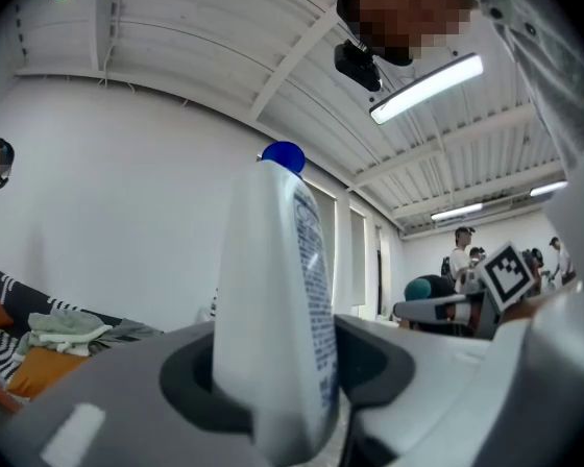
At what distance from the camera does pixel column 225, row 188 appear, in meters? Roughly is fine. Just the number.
1.3

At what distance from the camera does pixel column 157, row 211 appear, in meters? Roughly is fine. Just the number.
1.0

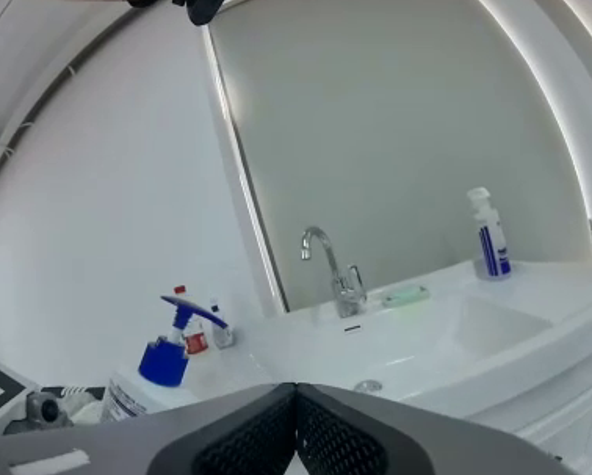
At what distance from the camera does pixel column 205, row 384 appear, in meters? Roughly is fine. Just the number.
0.4

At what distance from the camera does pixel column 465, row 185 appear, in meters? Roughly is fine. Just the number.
0.8

